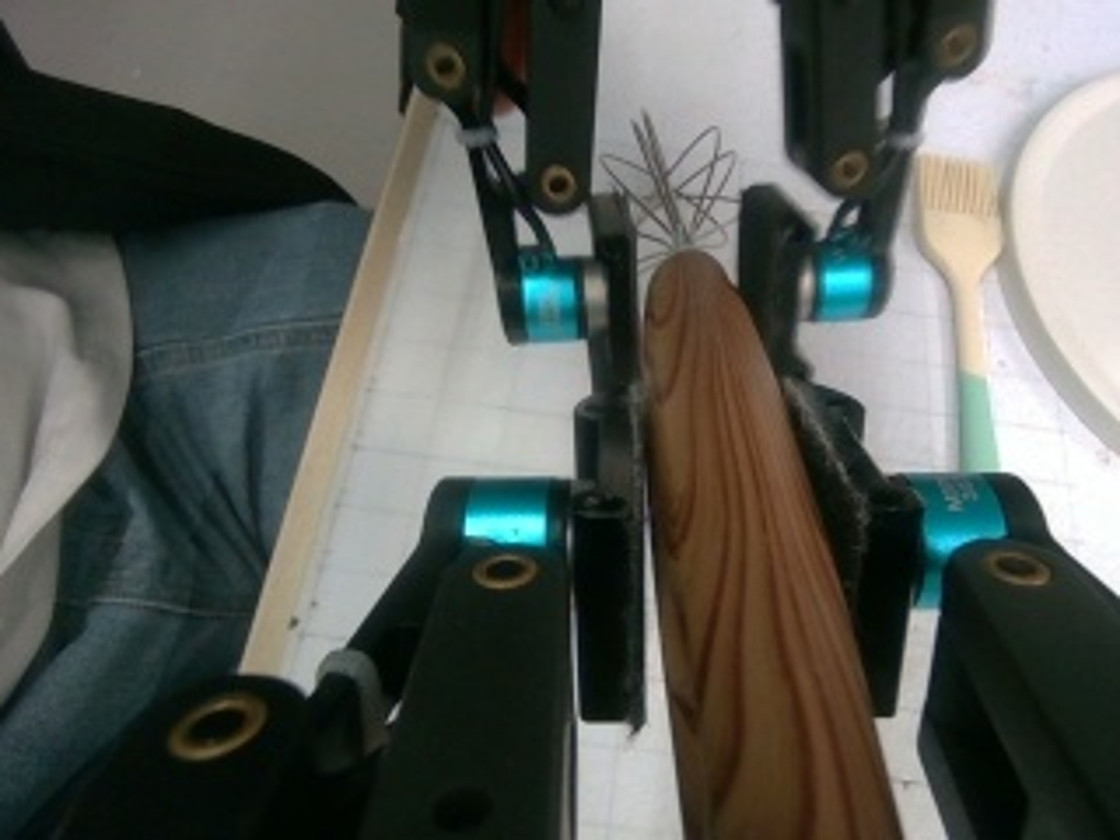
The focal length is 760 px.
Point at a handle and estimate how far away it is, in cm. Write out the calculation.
Pixel: (733, 526)
Opposite edges: (660, 575), (823, 538)
Apparent span = √((823 − 660)² + (575 − 538)²) = 167 px
Physical span ≈ 1.8 cm
Depth = focal length × physical span / apparent span = 760 × 1.8 / 167 = 8.2 cm
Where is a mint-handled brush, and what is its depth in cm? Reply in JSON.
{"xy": [964, 299], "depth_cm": 27.6}
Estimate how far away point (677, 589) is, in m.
0.08
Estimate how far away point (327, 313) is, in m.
0.34
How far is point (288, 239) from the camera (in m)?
0.35
